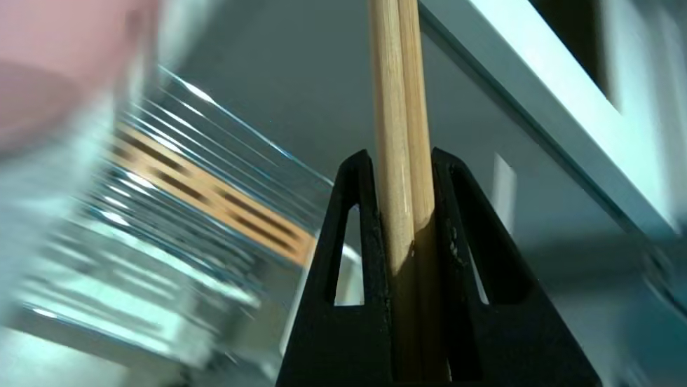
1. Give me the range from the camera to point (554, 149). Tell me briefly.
Roughly 61.9 cm from the viewpoint.
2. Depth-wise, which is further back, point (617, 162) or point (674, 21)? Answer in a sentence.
The farther one is point (674, 21).
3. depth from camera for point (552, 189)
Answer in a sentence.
That's 69.6 cm.
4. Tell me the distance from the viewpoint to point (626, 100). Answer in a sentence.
That's 69.0 cm.
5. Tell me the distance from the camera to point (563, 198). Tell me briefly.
71.2 cm or so.
